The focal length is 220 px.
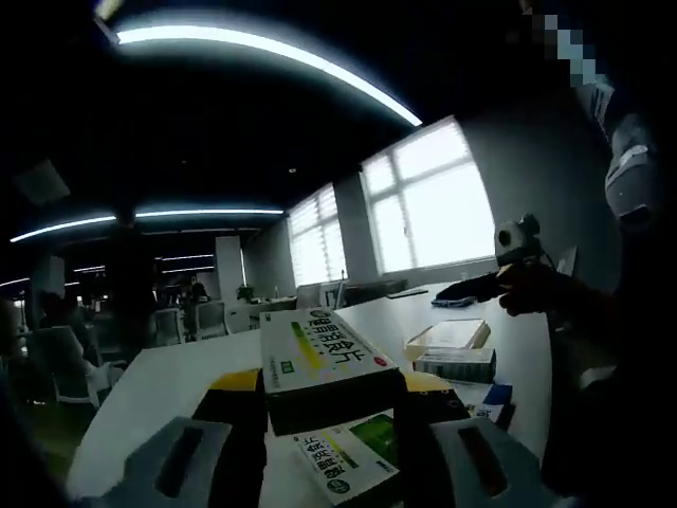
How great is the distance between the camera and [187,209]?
11.551ft

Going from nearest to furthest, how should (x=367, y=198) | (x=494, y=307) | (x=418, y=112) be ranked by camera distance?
(x=494, y=307)
(x=418, y=112)
(x=367, y=198)

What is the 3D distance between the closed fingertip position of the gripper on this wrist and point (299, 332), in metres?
0.026

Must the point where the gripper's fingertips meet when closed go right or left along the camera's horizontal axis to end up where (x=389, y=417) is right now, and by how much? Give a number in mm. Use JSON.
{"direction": "right", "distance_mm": 66}

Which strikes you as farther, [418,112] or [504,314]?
[418,112]

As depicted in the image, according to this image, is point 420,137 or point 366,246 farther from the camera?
point 366,246

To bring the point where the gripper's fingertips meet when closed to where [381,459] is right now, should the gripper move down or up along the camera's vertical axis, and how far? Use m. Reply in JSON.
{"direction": "down", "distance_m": 0.120}

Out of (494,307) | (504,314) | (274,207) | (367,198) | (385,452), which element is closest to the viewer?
(385,452)

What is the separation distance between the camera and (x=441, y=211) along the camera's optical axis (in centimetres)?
241.1

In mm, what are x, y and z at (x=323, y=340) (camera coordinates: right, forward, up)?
(-7, 126, -41)

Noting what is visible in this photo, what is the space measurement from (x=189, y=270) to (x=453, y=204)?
5.757 metres

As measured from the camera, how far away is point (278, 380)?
0.284 feet

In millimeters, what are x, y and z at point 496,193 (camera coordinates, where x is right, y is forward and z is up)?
(1711, 1818, 805)

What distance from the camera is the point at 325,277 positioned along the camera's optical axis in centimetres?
423.2

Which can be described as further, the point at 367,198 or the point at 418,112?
the point at 367,198

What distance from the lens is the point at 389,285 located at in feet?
9.214

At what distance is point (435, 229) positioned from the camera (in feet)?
8.230

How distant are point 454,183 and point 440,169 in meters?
0.254

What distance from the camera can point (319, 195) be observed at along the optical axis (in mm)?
4184

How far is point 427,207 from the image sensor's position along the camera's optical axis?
2.552 meters

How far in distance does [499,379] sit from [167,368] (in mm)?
827

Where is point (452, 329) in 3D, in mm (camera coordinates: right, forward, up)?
(310, 521, -159)

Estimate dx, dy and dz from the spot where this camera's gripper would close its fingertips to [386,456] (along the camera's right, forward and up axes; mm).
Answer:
(50, 23, -119)

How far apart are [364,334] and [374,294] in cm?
227.2

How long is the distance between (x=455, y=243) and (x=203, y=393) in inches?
103.45

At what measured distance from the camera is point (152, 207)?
307.5cm

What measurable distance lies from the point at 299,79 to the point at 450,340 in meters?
2.453
